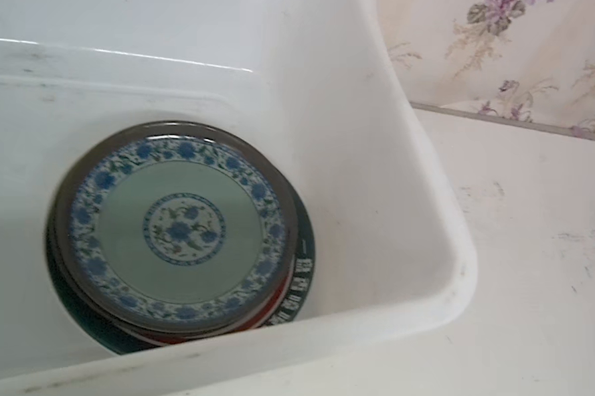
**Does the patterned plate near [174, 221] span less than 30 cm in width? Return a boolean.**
true

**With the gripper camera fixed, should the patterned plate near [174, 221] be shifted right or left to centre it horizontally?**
right

